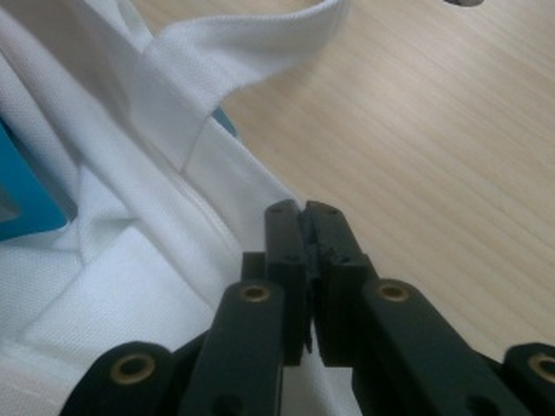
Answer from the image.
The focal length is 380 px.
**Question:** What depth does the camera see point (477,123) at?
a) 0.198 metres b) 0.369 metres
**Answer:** a)

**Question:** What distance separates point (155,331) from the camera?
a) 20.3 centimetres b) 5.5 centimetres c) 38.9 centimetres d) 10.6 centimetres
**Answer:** d)

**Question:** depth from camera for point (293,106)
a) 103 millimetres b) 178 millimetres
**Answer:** b)

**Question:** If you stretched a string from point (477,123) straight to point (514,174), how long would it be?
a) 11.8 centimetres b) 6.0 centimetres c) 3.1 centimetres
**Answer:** c)

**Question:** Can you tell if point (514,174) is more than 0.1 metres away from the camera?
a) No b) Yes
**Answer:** b)

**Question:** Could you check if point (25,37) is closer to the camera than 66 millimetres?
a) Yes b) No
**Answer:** b)

